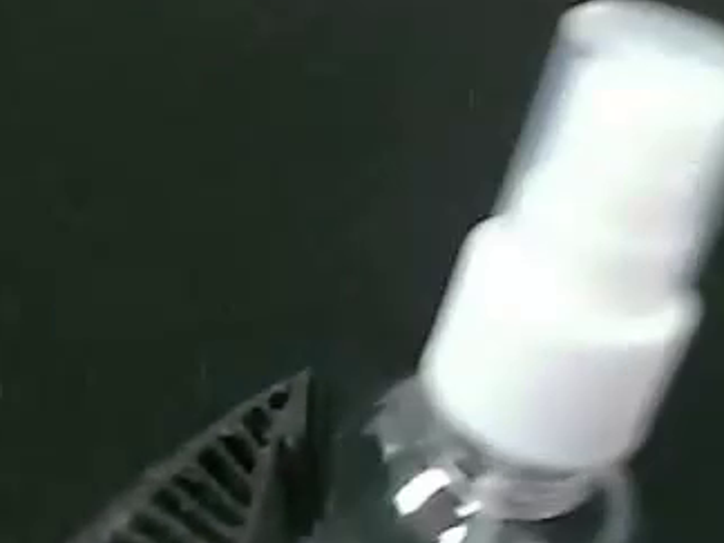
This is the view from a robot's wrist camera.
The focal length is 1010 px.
Relative to the camera, pixel (296, 356) sits at a depth of 231 mm.
Relative to the camera, pixel (119, 456) sits at a depth of 212 mm.
In this image, the depth of pixel (508, 117) is roughly 285 mm.
distance from pixel (141, 347) to pixel (296, 356) is roughly 34 mm
